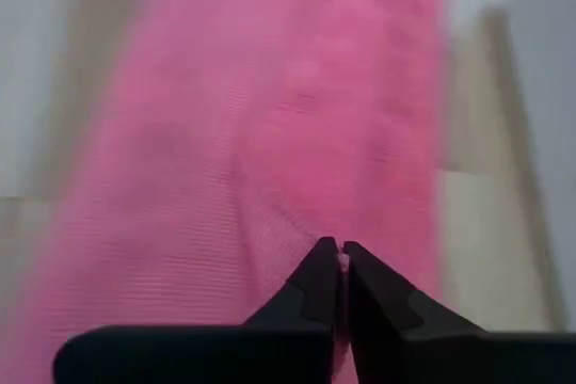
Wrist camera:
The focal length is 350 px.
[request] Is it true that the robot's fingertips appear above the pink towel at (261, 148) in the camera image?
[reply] no
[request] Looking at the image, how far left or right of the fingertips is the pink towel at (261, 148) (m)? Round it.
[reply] 0.03 left
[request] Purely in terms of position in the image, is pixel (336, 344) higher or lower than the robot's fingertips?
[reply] lower
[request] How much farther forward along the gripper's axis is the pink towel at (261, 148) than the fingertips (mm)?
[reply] 43
